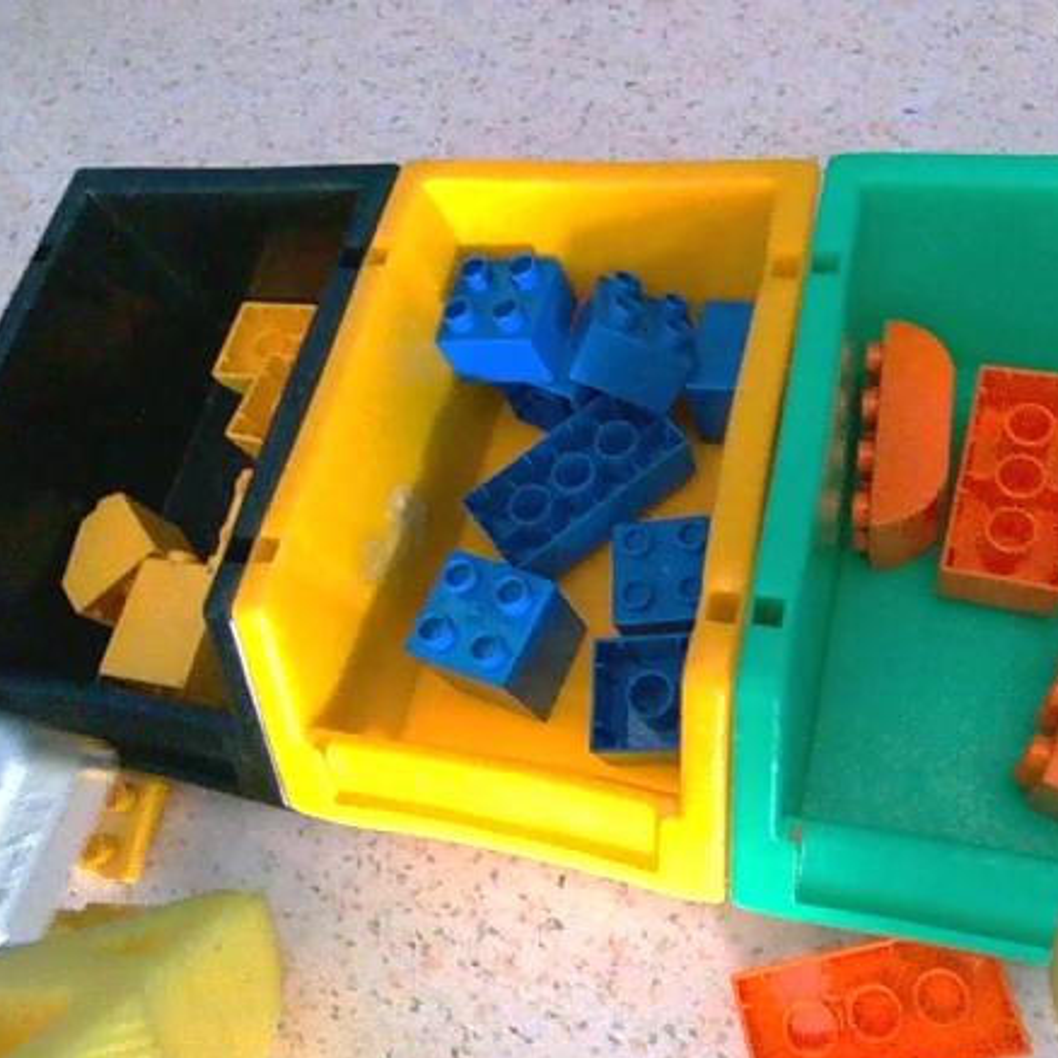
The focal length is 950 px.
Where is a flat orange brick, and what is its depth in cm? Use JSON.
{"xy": [878, 1020], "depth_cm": 22.6}
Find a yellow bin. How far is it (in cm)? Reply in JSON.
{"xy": [600, 182], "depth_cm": 25.0}
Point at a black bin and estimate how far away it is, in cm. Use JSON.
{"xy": [213, 189], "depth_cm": 28.6}
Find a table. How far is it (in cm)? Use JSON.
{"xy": [503, 979], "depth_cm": 25.8}
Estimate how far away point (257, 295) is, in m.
0.34
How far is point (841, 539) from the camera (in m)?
0.27
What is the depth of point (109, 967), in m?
0.07
